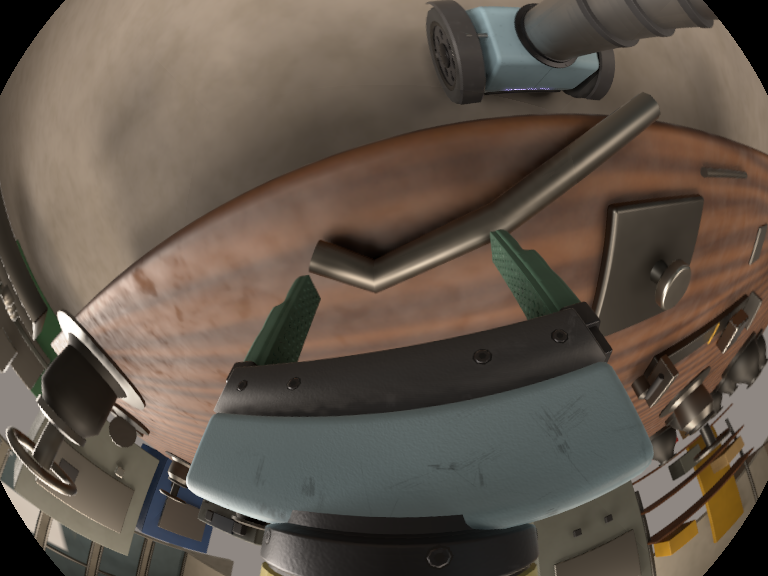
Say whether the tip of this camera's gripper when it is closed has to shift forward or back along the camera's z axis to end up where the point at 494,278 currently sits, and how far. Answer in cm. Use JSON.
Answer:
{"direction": "forward", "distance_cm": 3.7}

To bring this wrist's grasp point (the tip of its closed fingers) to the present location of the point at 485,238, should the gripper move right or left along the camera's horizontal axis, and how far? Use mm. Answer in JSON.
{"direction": "right", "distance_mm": 53}

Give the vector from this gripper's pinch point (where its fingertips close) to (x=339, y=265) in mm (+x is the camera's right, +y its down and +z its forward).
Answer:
(-38, -2, 13)

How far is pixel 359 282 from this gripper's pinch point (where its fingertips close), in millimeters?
32

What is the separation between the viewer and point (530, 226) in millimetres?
163

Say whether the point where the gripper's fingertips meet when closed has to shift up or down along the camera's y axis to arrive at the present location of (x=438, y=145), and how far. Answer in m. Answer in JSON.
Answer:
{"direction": "up", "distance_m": 0.074}

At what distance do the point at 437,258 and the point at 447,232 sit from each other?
0.017 meters

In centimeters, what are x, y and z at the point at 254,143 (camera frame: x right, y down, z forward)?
(-52.9, -59.1, 85.3)

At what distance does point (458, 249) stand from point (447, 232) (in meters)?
0.012

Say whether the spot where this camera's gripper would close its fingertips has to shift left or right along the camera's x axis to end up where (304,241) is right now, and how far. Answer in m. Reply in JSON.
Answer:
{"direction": "left", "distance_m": 0.067}

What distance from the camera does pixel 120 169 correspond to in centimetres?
83.2

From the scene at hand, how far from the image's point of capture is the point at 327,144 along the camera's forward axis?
0.867 metres

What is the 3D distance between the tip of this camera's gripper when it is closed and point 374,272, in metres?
0.023

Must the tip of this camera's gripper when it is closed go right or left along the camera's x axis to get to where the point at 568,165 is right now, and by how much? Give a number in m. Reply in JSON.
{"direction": "right", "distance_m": 0.103}

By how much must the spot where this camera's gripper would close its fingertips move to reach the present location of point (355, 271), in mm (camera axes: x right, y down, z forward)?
(-28, 2, 14)

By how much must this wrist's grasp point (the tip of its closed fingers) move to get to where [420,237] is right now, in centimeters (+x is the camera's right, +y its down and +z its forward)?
(1.4, -2.0, 1.1)

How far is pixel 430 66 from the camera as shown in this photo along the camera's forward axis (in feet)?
2.232

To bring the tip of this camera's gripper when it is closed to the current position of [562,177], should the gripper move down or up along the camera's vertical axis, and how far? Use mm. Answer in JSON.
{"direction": "up", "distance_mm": 54}

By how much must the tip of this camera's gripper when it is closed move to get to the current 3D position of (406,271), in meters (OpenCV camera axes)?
(0.005, 0.002, 0.012)

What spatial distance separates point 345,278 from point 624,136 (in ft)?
0.718
